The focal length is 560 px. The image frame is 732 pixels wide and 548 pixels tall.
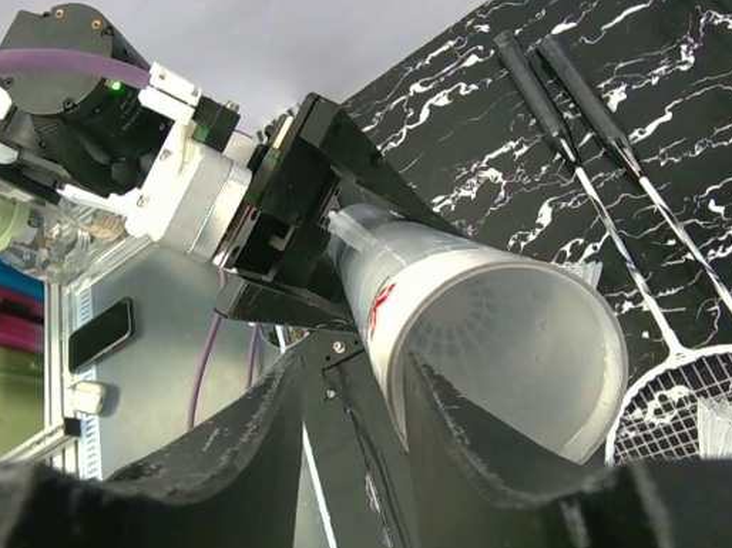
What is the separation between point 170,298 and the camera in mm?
825

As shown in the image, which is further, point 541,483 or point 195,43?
point 195,43

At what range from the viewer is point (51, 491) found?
33mm

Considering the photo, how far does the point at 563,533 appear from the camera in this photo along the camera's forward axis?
0.04m

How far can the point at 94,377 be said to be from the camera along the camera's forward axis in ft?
2.78

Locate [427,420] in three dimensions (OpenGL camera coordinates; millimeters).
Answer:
(11, -26, -97)

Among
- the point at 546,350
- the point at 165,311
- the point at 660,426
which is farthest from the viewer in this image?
the point at 165,311

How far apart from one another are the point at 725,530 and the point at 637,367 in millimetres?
513

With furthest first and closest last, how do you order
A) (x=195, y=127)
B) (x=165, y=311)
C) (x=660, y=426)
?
(x=165, y=311) → (x=660, y=426) → (x=195, y=127)

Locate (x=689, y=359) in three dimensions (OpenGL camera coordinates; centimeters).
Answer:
(26.8, -7.1, -45.9)

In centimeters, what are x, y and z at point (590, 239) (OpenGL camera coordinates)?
(22.1, 3.4, -55.2)

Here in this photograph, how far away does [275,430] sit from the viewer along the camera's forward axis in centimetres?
8.9

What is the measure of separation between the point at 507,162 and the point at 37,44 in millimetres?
489

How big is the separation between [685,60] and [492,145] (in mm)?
207

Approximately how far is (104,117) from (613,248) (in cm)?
46.0

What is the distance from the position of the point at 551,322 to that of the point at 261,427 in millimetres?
117

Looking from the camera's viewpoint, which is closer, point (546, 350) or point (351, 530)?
point (546, 350)

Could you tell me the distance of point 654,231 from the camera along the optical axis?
0.53 meters

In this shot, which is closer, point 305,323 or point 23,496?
point 23,496

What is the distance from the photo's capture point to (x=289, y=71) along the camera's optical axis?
0.79 metres

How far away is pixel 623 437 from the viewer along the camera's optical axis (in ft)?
1.56

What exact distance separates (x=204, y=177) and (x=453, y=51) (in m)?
0.60

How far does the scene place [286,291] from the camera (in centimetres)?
28.7
